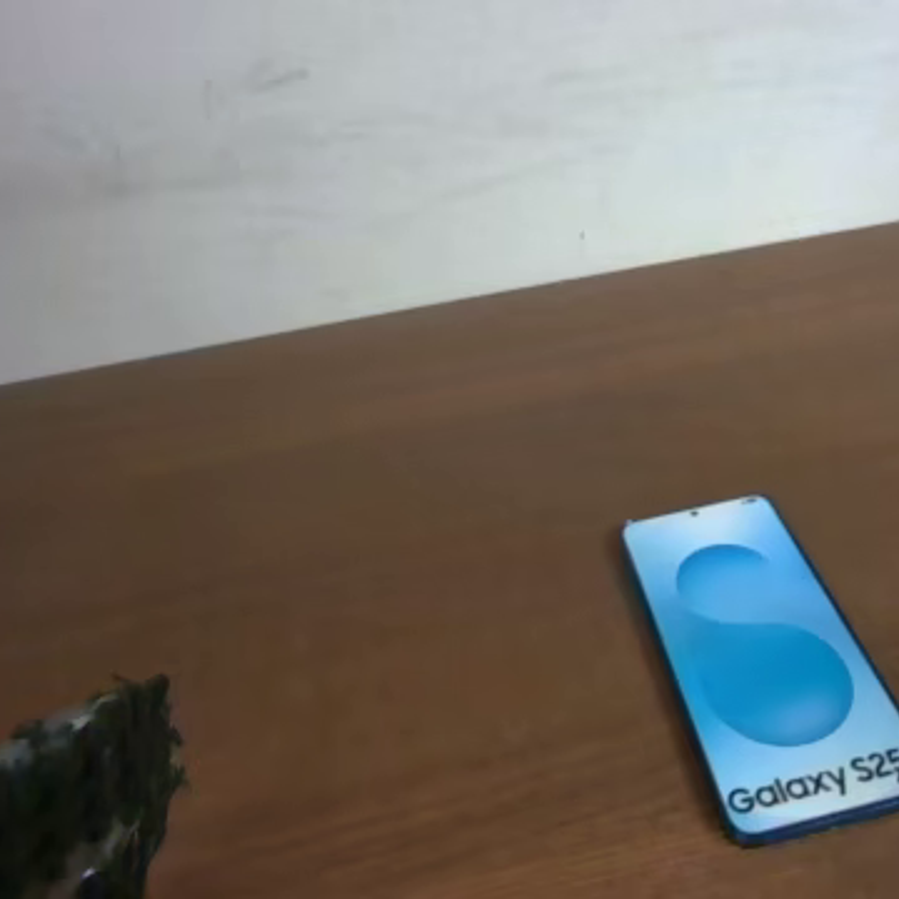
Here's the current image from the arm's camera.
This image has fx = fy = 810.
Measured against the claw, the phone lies right.
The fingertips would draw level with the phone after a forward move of 0.154 m.
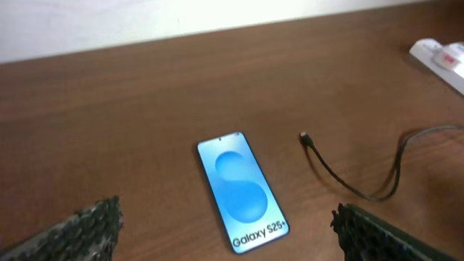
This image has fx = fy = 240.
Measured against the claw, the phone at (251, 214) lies right.
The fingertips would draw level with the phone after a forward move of 0.147 m.
